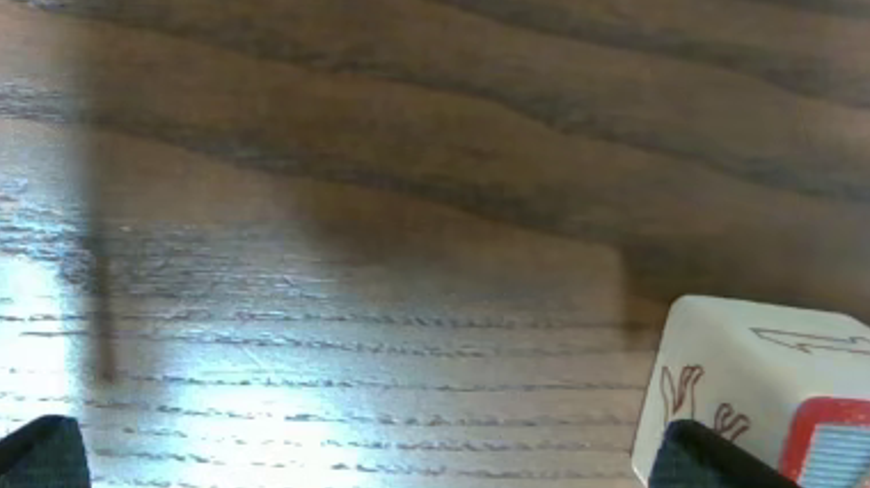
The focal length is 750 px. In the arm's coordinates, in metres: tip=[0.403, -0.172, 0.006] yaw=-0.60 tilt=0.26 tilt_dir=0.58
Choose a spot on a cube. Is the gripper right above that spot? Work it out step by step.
Cube: at (807, 388)
Going straight down, the gripper lands at: (346, 400)
Offset right in the image ~ 0.050 m
Offset up in the image ~ 0.015 m
Image right, in the arm's axes = (cos(yaw), sin(yaw)) = (cos(-0.60), sin(-0.60)) = (0.825, -0.565)
Image up, in the arm's axes = (-sin(yaw), cos(yaw)) = (0.565, 0.825)
Move = offset right * image right + offset up * image up = 0.050 * (0.825, -0.565) + 0.015 * (0.565, 0.825) = (0.050, -0.016) m
Goal = tip + move = (0.403, -0.172) + (0.050, -0.016) = (0.453, -0.188) m
Distance to move = sqrt(0.050**2 + (-0.016)**2) = 0.052 m
Lined up (within 0.02 m)? 0.052 >= 0.02, so no
